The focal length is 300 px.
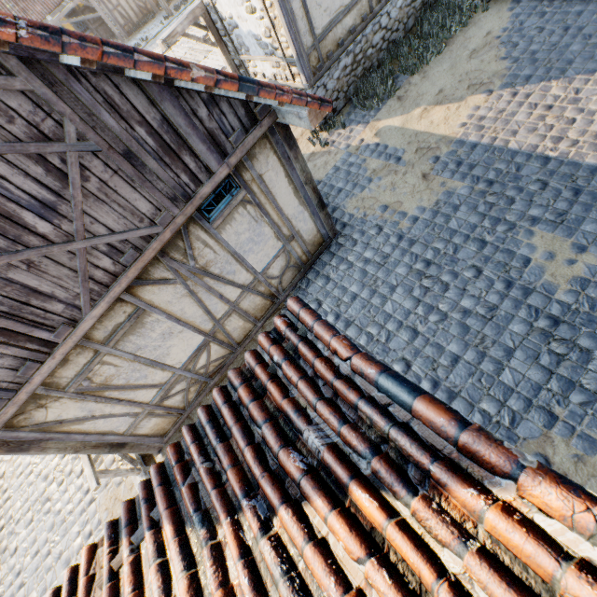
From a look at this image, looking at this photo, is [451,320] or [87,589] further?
[451,320]

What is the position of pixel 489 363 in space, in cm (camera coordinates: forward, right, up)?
(441, 282, -96)

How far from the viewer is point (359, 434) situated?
1491 mm

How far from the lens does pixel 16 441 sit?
3875mm

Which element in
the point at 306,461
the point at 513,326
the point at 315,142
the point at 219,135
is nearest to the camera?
the point at 306,461

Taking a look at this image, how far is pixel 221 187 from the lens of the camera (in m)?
4.12

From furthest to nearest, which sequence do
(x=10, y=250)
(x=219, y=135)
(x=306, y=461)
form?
(x=219, y=135) → (x=10, y=250) → (x=306, y=461)

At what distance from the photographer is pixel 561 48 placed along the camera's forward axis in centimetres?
627

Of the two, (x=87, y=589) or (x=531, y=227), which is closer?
(x=87, y=589)

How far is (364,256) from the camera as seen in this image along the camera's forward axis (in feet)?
19.7

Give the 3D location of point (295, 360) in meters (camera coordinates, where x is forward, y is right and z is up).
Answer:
(2.09, -0.02, -0.43)

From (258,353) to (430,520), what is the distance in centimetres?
160

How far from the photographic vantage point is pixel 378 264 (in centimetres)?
581

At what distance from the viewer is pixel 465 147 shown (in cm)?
616

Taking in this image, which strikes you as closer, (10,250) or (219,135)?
(10,250)

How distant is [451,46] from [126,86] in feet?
28.3

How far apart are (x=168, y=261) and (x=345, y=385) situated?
3.30 meters

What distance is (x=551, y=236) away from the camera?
15.8 feet

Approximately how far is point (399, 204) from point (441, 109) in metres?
2.75

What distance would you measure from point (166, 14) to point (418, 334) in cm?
2655

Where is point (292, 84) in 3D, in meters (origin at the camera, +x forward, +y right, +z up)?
(7.75, -0.16, 5.56)

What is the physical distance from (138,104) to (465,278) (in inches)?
201

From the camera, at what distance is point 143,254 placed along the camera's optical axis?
11.6 feet
